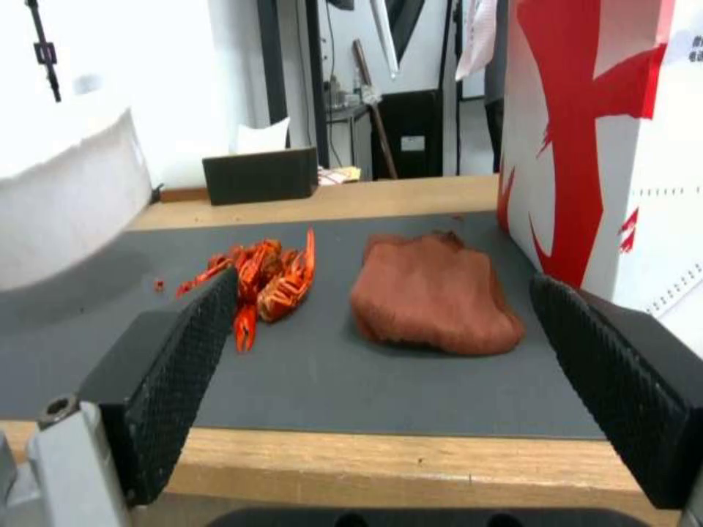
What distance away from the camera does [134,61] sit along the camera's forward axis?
834 millimetres

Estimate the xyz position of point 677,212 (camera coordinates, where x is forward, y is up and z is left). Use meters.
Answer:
(0.236, 0.026, -0.215)

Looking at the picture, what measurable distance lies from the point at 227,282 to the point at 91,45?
1006 millimetres

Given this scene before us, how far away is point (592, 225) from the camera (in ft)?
0.882

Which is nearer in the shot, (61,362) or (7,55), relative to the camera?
(61,362)

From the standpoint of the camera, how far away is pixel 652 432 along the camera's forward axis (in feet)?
0.252

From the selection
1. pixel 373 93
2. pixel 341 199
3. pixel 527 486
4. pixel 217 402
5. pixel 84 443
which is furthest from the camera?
pixel 373 93

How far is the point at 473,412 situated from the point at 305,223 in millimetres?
435

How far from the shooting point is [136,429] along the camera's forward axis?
0.070 metres

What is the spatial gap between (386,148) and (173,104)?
1.964 meters

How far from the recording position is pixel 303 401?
0.889 feet

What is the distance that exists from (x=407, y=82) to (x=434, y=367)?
260.8 centimetres

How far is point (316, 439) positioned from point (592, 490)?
0.163 m

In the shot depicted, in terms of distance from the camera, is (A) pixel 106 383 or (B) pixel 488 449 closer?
(A) pixel 106 383

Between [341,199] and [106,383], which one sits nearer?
[106,383]

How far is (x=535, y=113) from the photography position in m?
0.344

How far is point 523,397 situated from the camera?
251mm

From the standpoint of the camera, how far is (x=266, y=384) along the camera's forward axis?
0.954 feet

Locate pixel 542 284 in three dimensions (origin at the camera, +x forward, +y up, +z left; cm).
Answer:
(11.9, -0.5, -6.3)

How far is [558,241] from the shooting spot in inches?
12.58

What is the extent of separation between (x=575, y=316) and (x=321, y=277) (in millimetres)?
354

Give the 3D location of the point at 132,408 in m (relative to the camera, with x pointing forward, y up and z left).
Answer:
(0.071, -0.022, 0.045)

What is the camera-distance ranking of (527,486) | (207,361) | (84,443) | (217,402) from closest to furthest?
(84,443), (207,361), (527,486), (217,402)
